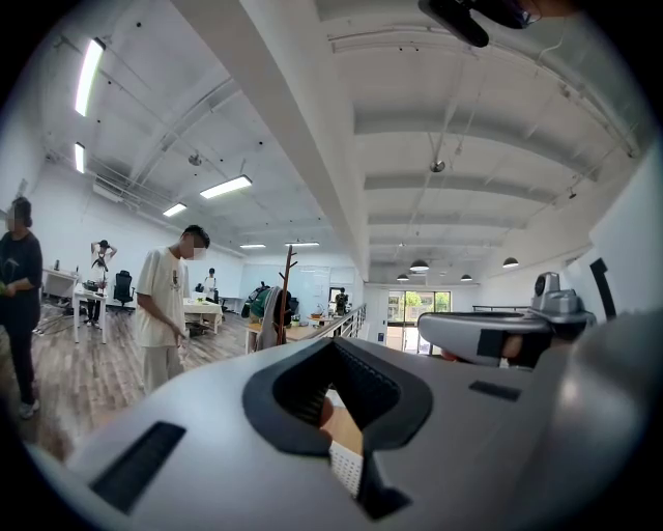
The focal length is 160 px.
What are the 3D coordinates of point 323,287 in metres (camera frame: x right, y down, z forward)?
(-0.233, 0.858, 5.171)

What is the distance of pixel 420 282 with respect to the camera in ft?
18.407

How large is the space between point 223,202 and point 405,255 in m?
6.318

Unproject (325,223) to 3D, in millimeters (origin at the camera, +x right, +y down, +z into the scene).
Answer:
(-147, -1180, 4639)

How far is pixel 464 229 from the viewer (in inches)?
150.99

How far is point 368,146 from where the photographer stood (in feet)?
7.013

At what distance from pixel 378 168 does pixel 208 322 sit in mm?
5261

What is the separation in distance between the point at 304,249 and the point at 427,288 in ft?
16.199

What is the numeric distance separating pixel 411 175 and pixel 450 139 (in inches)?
41.23

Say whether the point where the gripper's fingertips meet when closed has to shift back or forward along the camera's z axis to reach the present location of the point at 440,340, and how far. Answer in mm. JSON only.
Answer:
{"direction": "back", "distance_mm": 21}

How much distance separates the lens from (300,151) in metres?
0.791

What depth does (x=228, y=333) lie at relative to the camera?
131.63 inches

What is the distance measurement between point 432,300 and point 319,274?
4.467 metres

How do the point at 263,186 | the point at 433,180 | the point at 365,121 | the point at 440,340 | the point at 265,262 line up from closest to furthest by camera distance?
1. the point at 440,340
2. the point at 365,121
3. the point at 433,180
4. the point at 263,186
5. the point at 265,262

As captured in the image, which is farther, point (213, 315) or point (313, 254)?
point (313, 254)

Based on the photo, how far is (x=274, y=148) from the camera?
2164 mm

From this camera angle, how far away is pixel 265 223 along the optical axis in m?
4.879

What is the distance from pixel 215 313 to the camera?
313.7cm

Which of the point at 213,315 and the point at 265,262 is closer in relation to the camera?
the point at 213,315

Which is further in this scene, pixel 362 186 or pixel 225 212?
pixel 225 212

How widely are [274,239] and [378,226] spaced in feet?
12.045

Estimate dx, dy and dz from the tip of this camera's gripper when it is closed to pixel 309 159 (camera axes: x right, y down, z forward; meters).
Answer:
(-0.139, -0.684, 0.735)

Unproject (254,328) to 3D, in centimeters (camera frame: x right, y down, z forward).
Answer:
(-109.4, 94.7, 200.6)

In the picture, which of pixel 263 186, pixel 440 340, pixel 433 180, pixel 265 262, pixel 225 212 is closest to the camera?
pixel 440 340

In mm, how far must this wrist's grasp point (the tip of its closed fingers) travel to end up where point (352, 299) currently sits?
5193

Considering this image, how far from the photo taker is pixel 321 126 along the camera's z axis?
2.580ft

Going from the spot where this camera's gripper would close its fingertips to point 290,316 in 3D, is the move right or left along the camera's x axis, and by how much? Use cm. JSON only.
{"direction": "left", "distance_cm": 33.9}
